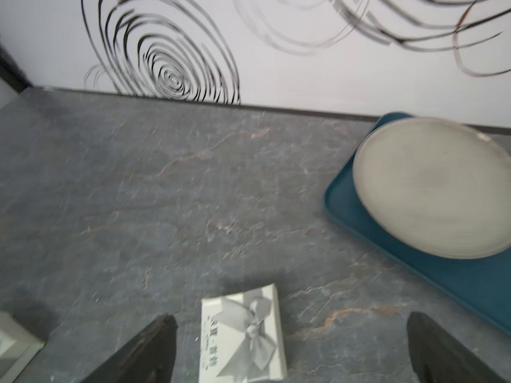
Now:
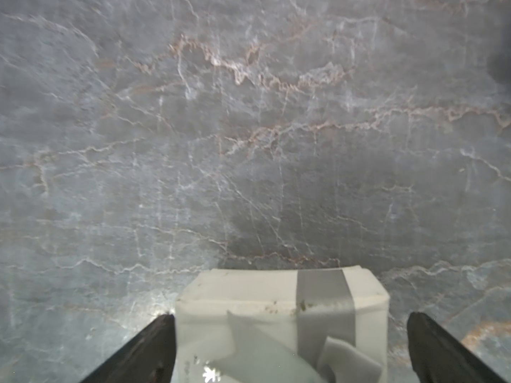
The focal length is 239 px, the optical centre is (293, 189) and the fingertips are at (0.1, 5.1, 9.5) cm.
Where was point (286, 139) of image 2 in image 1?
[244, 249]
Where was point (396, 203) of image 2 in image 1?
[288, 266]
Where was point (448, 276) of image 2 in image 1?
[313, 292]
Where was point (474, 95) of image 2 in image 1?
[311, 223]
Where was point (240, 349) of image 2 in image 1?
[224, 309]
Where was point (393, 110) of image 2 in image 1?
[282, 233]
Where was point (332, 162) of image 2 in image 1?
[262, 255]
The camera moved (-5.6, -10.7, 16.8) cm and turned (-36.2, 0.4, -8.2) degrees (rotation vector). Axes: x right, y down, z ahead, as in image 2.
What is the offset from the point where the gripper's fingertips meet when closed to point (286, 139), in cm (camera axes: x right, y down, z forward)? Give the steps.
Same point in image 1: (244, 249)
Lens distortion: small, but non-square pixels can throw off triangulation
Depth ≈ 11.5 cm
Right of the camera = (x − centre x) × depth ÷ focal length = (286 − 293) × 11.5 ÷ 239 = -0.3 cm
Down from the camera = (y − centre y) × depth ÷ focal length = (139 − 189) × 11.5 ÷ 239 = -2.4 cm
From the fingertips = (right, down, depth) − fingertips = (-0.3, -2.4, 11.5) − (0.1, 5.1, 9.5) = (-0.4, -7.5, 2.0) cm
Is that point where the fingertips would close? no
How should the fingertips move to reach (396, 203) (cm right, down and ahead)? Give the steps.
Same point in image 1: (288, 266)
Lens distortion: small
Without the rotation = (288, 266) rotated by (36.2, -0.4, 8.2) degrees = (286, 109)
Disparity in x = 286 − 396 = -110 px
Pixels from centre = 286 − 293 = -7 px
Depth = (focal length × move right − pixels from centre × move ahead) ÷ disparity = (239 × (-5.6) − (-7) × 16.8) ÷ (-110) = (-1338.4 − (-117.6)) ÷ (-110) = -1220.8 ÷ (-110) = 11.1 cm
Right of the camera = (x − centre x) × depth ÷ focal length = (396 − 293) × 11.1 ÷ 239 = 4.8 cm
Down from the camera = (y − centre y) × depth ÷ focal length = (203 − 189) × 11.1 ÷ 239 = 0.7 cm
From the fingertips = (right, down, depth) − fingertips = (4.8, 0.7, 11.1) − (0.1, 5.1, 9.5) = (4.7, -4.4, 1.6) cm
Is that point where the fingertips would close? no
